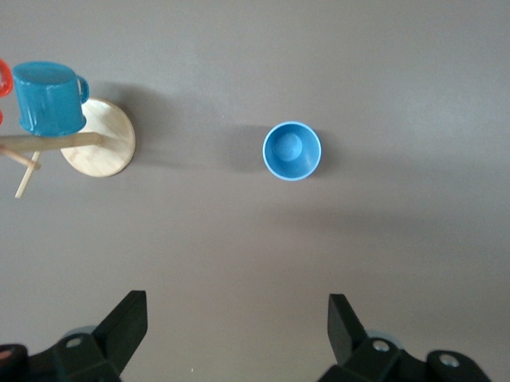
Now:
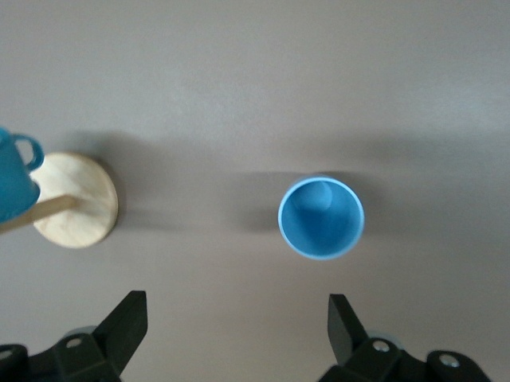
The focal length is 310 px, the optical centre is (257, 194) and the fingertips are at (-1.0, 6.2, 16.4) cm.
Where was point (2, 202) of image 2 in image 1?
[60, 122]
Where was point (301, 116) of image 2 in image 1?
[283, 85]
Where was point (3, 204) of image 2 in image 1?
[60, 123]
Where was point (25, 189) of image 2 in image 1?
[78, 116]
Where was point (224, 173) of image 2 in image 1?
[222, 124]
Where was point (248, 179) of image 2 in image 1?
[240, 130]
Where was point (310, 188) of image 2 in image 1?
[287, 140]
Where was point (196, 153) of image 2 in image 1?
[201, 107]
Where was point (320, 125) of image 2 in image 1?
[297, 93]
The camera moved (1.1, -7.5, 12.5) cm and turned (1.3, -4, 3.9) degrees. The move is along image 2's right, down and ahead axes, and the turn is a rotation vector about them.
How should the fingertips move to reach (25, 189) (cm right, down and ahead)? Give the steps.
Match in image 1: (78, 116)
Lens distortion: small
Without the rotation = (78, 116) rotated by (-1.3, 4, -3.9) degrees = (102, 137)
Disparity in x = 102 − 25 = 77 px
Pixels from centre = 102 − 257 = -155 px
Depth = (focal length × move right − pixels from centre × move ahead) ÷ disparity = (310 × 1.1 − (-155) × 12.5) ÷ 77 = (341 − (-1937.5)) ÷ 77 = 2278.5 ÷ 77 = 29.6 cm
Right of the camera ≈ -22.4 cm
Down from the camera ≈ -0.4 cm
Offset = (right, down, depth) − fingertips = (-22.4, -0.4, 29.6) − (-1.0, 6.2, 16.4) = (-21.4, -6.6, 13.2) cm
Would the fingertips close on that exact spot? no
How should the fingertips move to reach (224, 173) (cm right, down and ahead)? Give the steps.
Match in image 1: (222, 124)
Lens distortion: small
Without the rotation = (222, 124) rotated by (-1.3, 4, -3.9) degrees = (239, 134)
Disparity in y = 134 − 173 = -39 px
Pixels from centre = 134 − 194 = -60 px
Depth = (focal length × move down − pixels from centre × move ahead) ÷ disparity = (310 × (-7.5) − (-60) × 12.5) ÷ (-39) = (-2325 − (-750)) ÷ (-39) = -1575 ÷ (-39) = 40.4 cm
Right of the camera = (x − centre x) × depth ÷ focal length = (224 − 257) × 40.4 ÷ 310 = -4.3 cm
Down from the camera = (y − centre y) × depth ÷ focal length = (173 − 194) × 40.4 ÷ 310 = -2.7 cm
Offset = (right, down, depth) − fingertips = (-4.3, -2.7, 40.4) − (-1.0, 6.2, 16.4) = (-3.3, -8.9, 24.0) cm
Would the fingertips close on that exact spot? no
